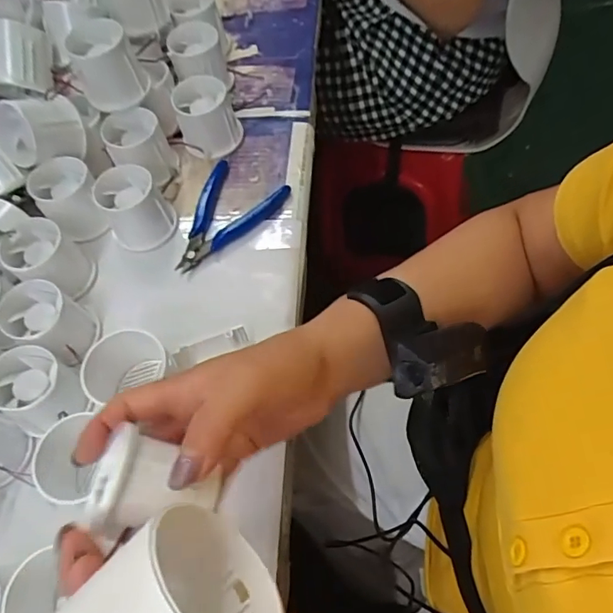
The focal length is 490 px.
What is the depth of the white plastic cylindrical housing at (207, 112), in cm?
46.6
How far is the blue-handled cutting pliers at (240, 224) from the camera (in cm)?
43.8
